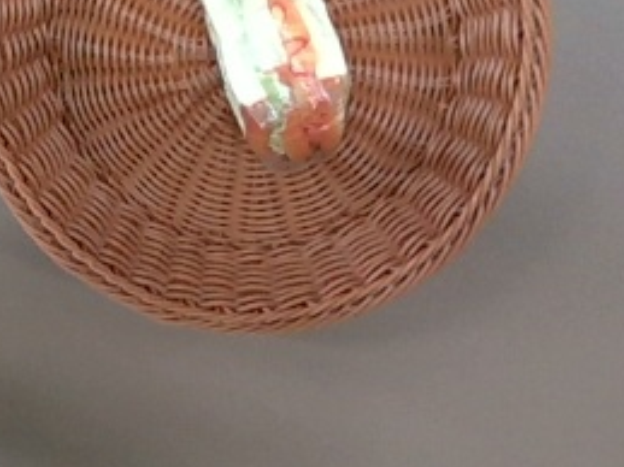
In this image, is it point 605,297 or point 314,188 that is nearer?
point 314,188

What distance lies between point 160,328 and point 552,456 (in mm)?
256

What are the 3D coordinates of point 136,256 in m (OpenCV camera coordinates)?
(-0.097, 0.013, 0.508)

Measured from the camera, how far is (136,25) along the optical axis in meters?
0.49

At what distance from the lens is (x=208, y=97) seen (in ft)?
1.64

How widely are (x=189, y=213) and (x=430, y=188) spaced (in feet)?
0.44

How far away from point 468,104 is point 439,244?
7.6 cm

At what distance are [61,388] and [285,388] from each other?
0.14 meters

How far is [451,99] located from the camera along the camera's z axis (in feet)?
1.67

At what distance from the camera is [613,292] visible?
554 millimetres

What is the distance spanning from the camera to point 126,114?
0.50 meters

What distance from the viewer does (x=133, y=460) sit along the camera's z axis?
58.9 centimetres

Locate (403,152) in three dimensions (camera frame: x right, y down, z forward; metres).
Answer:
(0.049, -0.044, 0.517)

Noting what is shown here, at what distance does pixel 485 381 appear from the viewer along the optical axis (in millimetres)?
572

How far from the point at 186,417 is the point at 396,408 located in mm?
130

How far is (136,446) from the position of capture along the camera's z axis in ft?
1.92

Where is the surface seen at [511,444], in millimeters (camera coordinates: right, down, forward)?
(123, 131, 584)

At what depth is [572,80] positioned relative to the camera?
0.52 meters

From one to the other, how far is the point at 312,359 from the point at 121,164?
0.17 meters
